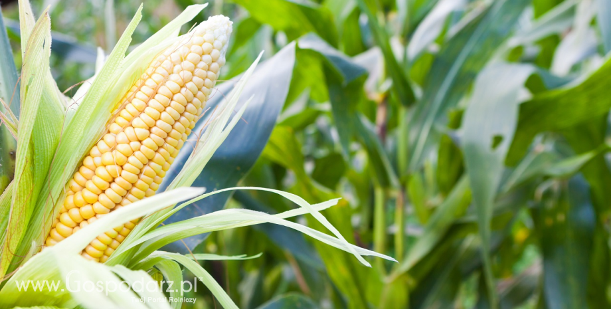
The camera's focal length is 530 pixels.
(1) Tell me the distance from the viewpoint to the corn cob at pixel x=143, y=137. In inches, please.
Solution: about 14.3 in
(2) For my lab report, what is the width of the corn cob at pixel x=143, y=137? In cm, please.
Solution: about 5.1 cm
